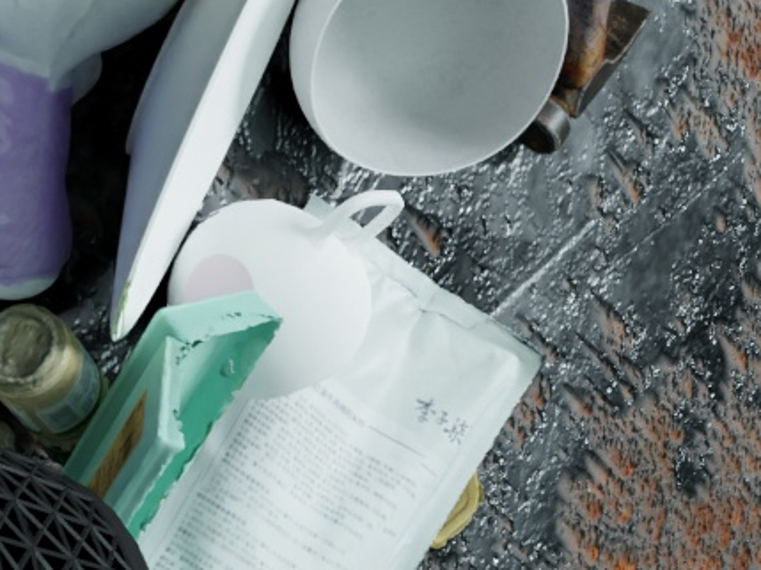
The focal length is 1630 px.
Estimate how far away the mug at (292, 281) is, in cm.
74.1
